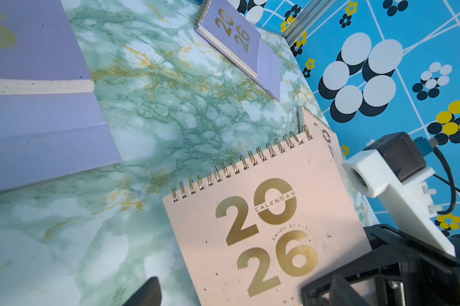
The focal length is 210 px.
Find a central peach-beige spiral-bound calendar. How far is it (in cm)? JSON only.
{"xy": [266, 221], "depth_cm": 17.2}
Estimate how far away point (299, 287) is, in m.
0.174
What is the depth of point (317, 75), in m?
0.689
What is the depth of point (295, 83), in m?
0.570
